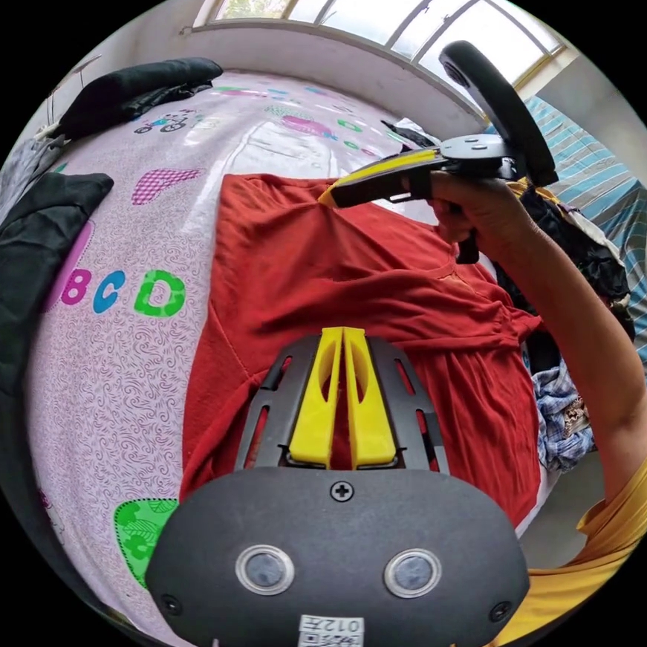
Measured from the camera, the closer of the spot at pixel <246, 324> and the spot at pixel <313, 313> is the spot at pixel <246, 324>.
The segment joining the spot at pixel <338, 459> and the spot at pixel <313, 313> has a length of 6.2 inches.
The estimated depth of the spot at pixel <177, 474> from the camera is 5.1 inches.
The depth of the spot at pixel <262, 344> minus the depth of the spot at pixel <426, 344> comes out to -2.9 inches.
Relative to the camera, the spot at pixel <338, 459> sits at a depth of 7.0 inches.
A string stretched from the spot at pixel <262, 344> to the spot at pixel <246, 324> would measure 1.0 inches.
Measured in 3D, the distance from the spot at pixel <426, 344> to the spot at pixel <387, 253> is 6.1 inches.
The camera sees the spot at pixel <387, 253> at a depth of 12.4 inches.
